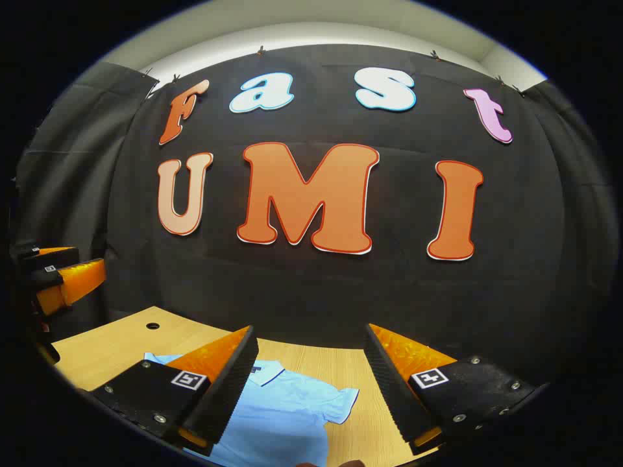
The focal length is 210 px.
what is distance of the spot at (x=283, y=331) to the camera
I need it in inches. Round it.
Approx. 22 inches
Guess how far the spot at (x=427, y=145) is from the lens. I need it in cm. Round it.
Approx. 47 centimeters
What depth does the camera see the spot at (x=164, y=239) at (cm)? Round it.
Approx. 60 centimeters
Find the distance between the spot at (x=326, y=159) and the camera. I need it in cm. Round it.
Approx. 50 centimeters
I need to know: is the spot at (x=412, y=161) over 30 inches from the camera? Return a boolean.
False
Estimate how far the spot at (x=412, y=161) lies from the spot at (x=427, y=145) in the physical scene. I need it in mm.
Approx. 85 millimeters
